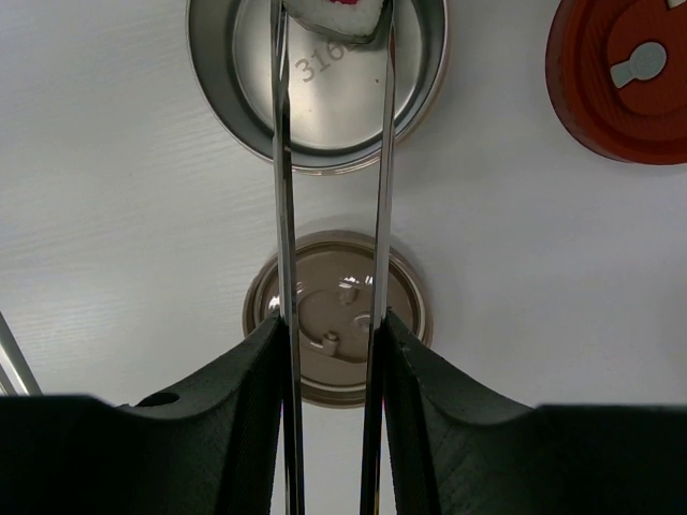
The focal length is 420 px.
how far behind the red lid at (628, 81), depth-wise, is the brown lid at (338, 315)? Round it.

approximately 7 centimeters

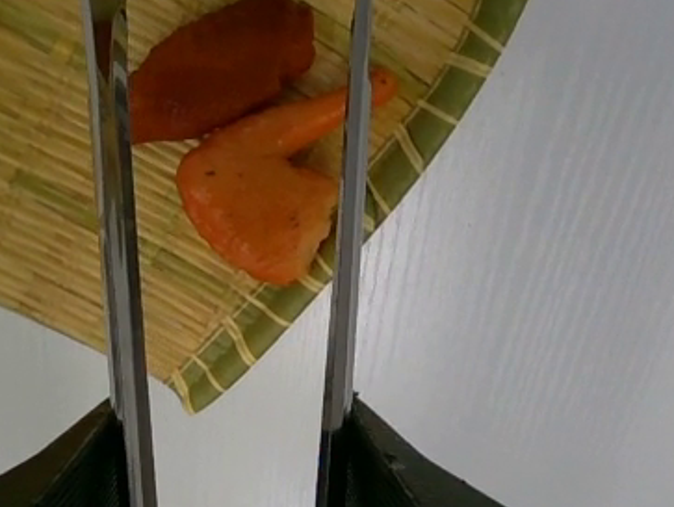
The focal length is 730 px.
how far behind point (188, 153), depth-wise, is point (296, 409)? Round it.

approximately 7 centimeters

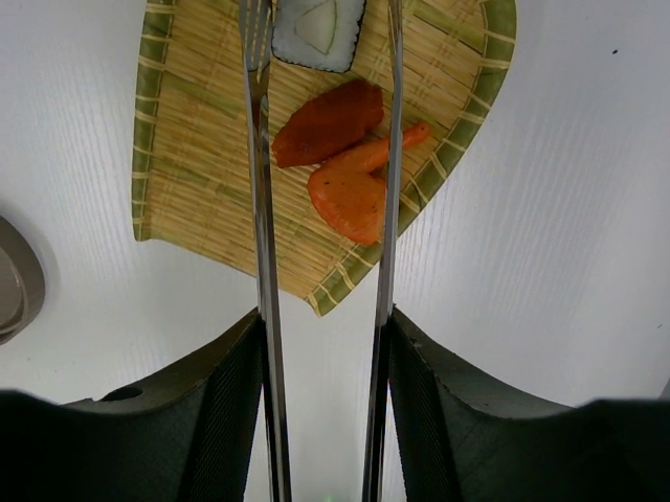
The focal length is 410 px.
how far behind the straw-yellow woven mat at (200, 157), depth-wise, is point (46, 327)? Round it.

approximately 8 centimeters

